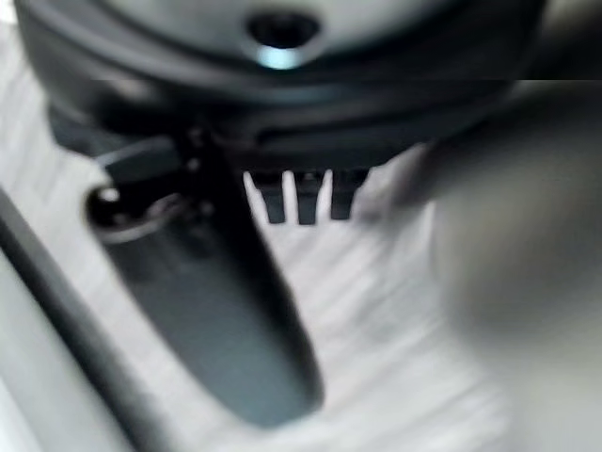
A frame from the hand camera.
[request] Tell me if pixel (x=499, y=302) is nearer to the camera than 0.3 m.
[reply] yep
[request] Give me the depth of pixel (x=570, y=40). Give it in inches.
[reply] Close to 5.5 in.
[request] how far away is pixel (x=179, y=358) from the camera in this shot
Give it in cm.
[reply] Somewhere near 7.5 cm.
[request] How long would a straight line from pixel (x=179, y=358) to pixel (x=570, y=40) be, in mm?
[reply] I'd say 223 mm.
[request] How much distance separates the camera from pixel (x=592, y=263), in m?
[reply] Close to 0.149 m.
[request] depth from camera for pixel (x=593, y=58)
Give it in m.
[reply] Roughly 0.137 m from the viewpoint.
